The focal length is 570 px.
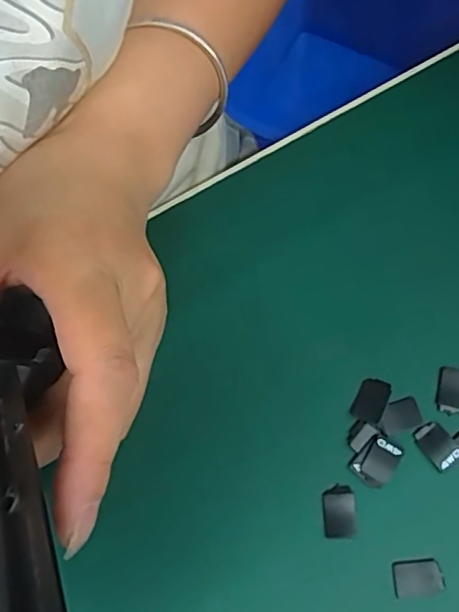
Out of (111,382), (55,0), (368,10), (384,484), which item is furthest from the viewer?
(368,10)

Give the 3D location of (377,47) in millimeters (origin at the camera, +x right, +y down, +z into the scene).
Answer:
(268, -462, 991)

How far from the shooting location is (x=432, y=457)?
0.202m

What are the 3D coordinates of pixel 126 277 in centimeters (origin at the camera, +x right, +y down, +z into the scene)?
(-2.8, -0.8, 16.6)

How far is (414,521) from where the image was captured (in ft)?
0.646

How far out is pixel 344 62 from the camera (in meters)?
1.028

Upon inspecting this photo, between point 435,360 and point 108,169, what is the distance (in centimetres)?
13.9

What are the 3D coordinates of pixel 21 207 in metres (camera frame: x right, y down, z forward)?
(-0.061, -0.029, 0.175)

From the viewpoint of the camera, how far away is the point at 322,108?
1067 millimetres

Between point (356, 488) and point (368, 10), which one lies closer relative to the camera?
point (356, 488)

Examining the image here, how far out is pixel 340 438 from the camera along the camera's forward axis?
208 mm

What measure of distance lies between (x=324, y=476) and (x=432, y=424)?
0.044 m

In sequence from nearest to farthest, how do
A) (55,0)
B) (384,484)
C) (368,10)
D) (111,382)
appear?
(111,382), (55,0), (384,484), (368,10)

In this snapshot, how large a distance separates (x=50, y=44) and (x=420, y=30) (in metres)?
0.949

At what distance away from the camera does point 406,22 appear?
0.953m

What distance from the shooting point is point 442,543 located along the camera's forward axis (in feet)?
0.636

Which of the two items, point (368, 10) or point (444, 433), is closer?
point (444, 433)

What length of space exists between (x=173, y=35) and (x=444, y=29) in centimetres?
86.3

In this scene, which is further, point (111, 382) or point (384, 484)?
point (384, 484)

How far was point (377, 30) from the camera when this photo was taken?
3.228 feet

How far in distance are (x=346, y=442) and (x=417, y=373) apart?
3.8 cm

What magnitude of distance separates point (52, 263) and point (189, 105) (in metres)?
0.113

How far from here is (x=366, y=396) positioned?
0.210 m
